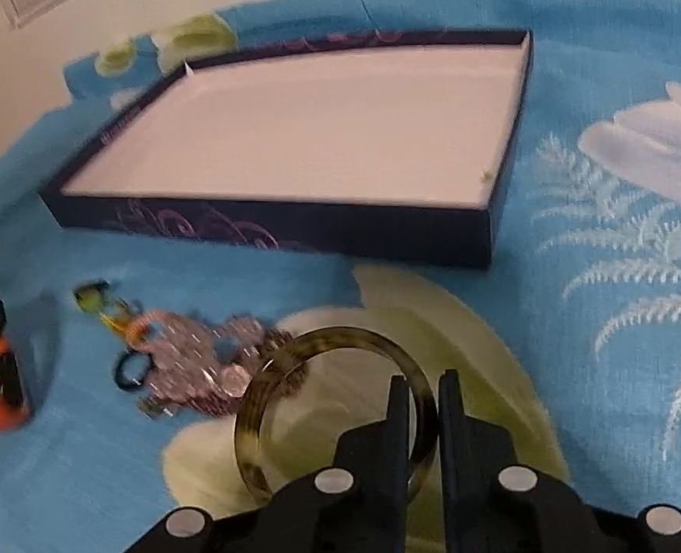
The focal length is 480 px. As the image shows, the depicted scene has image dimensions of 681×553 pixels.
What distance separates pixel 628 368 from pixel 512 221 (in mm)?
84

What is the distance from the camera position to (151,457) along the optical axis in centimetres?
16.1

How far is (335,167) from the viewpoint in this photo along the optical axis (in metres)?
0.251

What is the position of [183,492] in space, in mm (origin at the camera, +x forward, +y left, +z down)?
(148, 57, 74)

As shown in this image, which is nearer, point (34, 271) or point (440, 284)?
point (440, 284)

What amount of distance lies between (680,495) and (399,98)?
26.5cm

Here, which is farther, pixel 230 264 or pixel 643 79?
pixel 643 79

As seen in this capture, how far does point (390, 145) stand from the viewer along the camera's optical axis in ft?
0.827

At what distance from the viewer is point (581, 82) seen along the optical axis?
0.828ft

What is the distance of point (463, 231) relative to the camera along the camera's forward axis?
0.547ft

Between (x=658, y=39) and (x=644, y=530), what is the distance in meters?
0.383

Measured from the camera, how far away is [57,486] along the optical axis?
6.36 inches

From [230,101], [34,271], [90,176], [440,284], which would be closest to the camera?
[440,284]

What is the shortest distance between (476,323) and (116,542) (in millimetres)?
155

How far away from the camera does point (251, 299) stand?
0.201 meters

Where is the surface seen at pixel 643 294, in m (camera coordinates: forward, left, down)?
(0.148, -0.109, 0.007)

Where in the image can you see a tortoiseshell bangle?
(293, 395)

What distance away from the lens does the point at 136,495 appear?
15.2 cm
